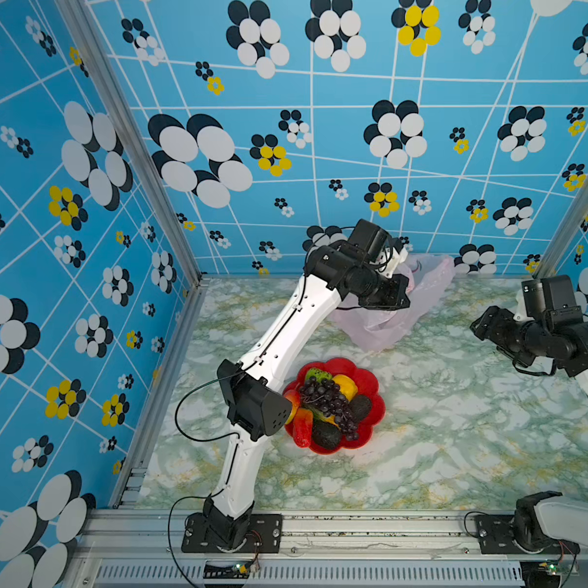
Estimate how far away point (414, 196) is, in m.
1.048
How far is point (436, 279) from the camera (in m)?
0.878
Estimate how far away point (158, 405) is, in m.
0.966
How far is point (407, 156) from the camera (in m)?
0.954
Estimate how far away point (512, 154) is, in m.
0.941
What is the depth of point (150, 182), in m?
0.961
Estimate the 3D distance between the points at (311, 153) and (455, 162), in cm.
38.3
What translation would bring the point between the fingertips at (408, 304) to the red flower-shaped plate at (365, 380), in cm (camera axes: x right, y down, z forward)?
-8.6, 19.7, 15.3
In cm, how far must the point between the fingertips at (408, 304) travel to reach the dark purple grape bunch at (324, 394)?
29.0
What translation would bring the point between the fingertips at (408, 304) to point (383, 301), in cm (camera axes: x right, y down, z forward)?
-6.3, -0.4, -8.0
